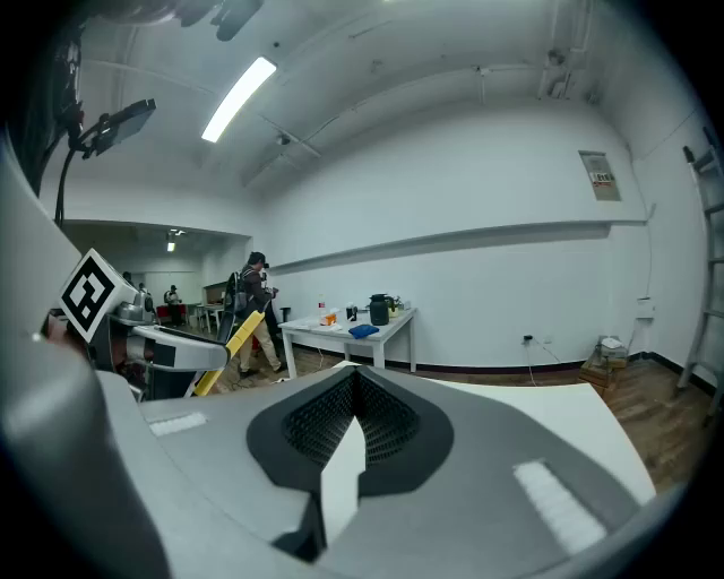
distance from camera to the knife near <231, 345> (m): 0.17
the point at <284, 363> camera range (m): 2.04
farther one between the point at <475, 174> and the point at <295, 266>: point at <295, 266>
